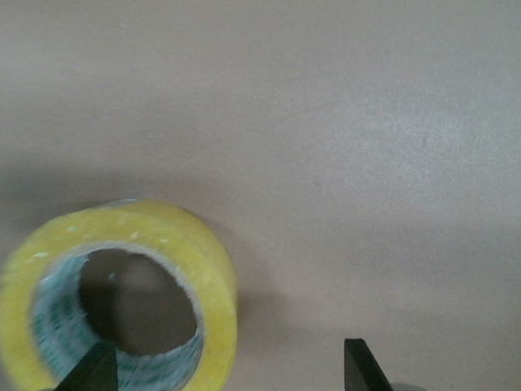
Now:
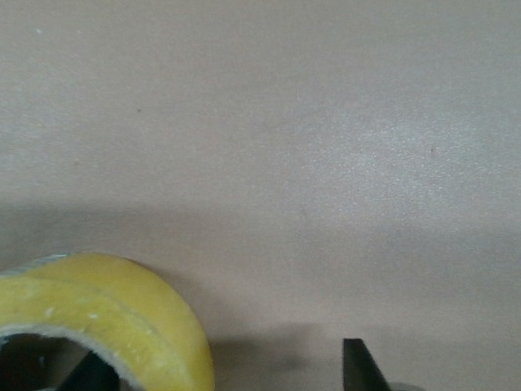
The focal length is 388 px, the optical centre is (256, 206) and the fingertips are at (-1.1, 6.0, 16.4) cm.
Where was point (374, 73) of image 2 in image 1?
[383, 75]
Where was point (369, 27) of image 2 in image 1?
[382, 37]
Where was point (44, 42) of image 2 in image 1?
[126, 34]
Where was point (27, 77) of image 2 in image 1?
[113, 61]
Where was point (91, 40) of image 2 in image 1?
[162, 34]
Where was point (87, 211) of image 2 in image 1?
[152, 168]
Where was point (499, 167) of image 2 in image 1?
[477, 159]
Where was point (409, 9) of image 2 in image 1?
[416, 23]
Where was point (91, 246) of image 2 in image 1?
[152, 195]
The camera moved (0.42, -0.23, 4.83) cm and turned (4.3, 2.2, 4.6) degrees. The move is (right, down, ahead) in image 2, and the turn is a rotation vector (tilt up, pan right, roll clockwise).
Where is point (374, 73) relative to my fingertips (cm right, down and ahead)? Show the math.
In image 1: (383, 75)
Lens distortion: small
Corrected for the turn = (383, 75) rotated by (-4.3, -2.2, -4.6) degrees = (355, 99)
Parallax in y = 99 - 73 = 26 px
Pixels from centre = 99 - 206 = -107 px
Depth = (focal length * move down - pixels from centre * move ahead) / parallax = (388 * (-0.23) - (-107) * 4.83) / 26 = (-89.24 - (-516.81)) / 26 = 427.57 / 26 = 16.4 cm
Right of the camera = (x - centre x) * depth / focal length = (374 - 256) * 16.4 / 388 = 5.0 cm
Down from the camera = (y - centre y) * depth / focal length = (73 - 206) * 16.4 / 388 = -5.6 cm
From the fingertips = (right, down, depth) - fingertips = (5.0, -5.6, 16.4) - (-1.1, 6.0, 16.4) = (6.1, -11.6, 0.0) cm
Would the fingertips close on that exact spot? no
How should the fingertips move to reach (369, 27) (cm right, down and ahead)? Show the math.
In image 1: (382, 37)
Lens distortion: small
Corrected for the turn = (382, 37) rotated by (-4.3, -2.2, -4.6) degrees = (350, 64)
Parallax in y = 64 - 27 = 37 px
Pixels from centre = 64 - 206 = -142 px
Depth = (focal length * move down - pixels from centre * move ahead) / parallax = (388 * (-0.23) - (-142) * 4.83) / 37 = (-89.24 - (-685.86)) / 37 = 596.62 / 37 = 16.1 cm
Right of the camera = (x - centre x) * depth / focal length = (369 - 256) * 16.1 / 388 = 4.7 cm
Down from the camera = (y - centre y) * depth / focal length = (27 - 206) * 16.1 / 388 = -7.4 cm
From the fingertips = (right, down, depth) - fingertips = (4.7, -7.4, 16.1) - (-1.1, 6.0, 16.4) = (5.8, -13.4, -0.3) cm
Would the fingertips close on that exact spot? no
